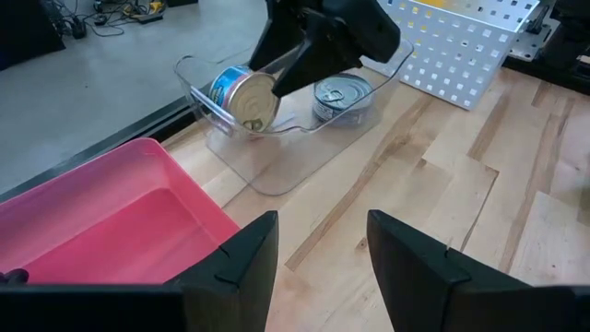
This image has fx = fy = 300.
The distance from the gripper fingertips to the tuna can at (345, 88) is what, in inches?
About 13.4 in.

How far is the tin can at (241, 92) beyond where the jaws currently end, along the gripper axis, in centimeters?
About 20.6 cm.

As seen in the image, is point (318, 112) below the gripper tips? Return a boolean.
False.

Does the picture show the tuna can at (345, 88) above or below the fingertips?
Above.

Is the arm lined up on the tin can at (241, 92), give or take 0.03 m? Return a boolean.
False

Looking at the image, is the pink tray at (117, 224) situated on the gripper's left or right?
Left.

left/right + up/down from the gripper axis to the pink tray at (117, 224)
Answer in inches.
Left: 7.8 in, down: 4.1 in.

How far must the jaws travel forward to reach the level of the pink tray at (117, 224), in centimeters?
About 17.1 cm.

